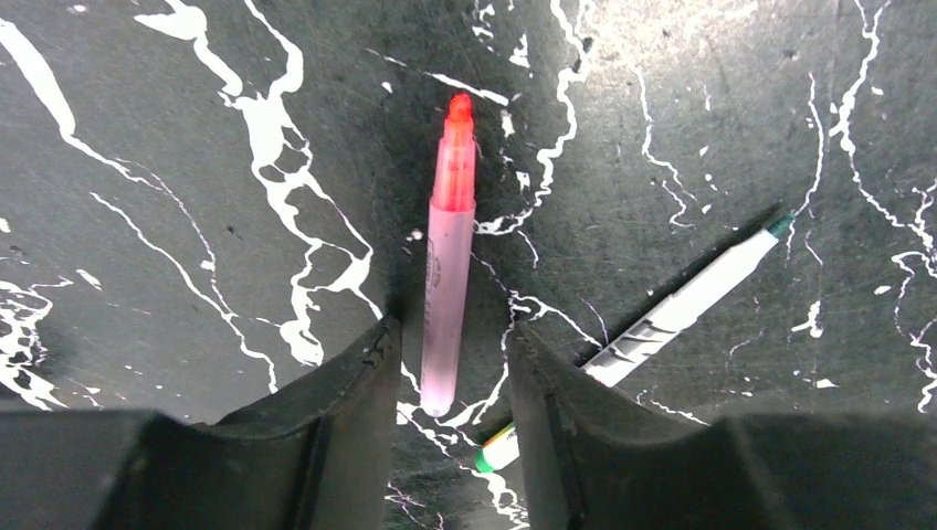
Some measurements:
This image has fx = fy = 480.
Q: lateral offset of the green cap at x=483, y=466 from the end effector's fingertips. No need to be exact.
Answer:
11 millimetres to the right
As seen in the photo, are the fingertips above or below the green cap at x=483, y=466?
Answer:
above
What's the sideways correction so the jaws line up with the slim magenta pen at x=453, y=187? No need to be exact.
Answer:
1 millimetre to the right
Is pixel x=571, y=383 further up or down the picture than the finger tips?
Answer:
down
